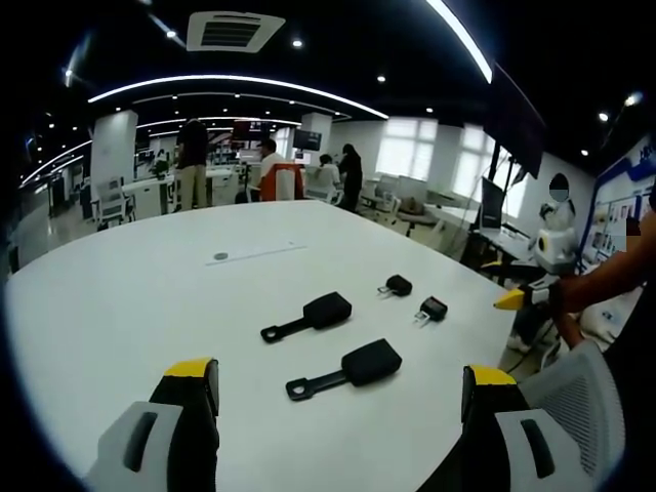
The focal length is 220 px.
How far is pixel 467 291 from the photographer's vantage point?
1.760 ft

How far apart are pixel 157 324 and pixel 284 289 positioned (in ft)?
0.86

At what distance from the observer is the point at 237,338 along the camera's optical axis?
0.29 m

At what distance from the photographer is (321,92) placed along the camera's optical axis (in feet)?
12.42

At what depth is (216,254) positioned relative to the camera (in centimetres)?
51.4

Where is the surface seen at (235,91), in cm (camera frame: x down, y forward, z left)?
(-411.4, 347.7, 241.7)

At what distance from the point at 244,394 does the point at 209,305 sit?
193 mm

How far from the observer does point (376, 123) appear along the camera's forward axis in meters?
5.00

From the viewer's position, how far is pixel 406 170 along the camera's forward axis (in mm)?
4744

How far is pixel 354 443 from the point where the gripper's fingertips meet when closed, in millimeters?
154

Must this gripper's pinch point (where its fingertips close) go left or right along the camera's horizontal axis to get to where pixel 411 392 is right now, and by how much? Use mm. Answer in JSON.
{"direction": "right", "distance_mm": 98}

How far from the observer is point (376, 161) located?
529.0 cm

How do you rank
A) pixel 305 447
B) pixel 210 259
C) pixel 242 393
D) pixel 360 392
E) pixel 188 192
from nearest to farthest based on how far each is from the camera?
pixel 305 447 < pixel 242 393 < pixel 360 392 < pixel 210 259 < pixel 188 192

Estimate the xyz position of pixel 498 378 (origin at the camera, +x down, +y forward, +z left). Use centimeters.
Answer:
(5.5, 7.3, -7.8)

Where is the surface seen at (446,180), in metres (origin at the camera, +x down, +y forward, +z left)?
(-1.848, 4.060, -2.363)

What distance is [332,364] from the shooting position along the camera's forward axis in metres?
0.28

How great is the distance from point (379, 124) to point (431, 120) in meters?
1.55

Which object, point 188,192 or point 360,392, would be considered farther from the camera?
point 188,192

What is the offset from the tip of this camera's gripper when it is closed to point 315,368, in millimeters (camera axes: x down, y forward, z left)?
(82, 159, 34)

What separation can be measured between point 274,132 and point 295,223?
6356 millimetres

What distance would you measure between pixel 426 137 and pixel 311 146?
107.63 inches

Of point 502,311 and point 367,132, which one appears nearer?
point 502,311

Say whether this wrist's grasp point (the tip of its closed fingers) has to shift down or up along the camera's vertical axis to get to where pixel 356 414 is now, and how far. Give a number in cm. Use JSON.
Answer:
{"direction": "down", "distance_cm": 12.1}

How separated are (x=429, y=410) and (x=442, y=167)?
502.1 cm

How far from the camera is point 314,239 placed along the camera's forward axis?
70.1 cm

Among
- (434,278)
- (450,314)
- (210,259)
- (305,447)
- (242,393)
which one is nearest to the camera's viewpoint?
(305,447)

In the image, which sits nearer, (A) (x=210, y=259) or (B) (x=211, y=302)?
(B) (x=211, y=302)
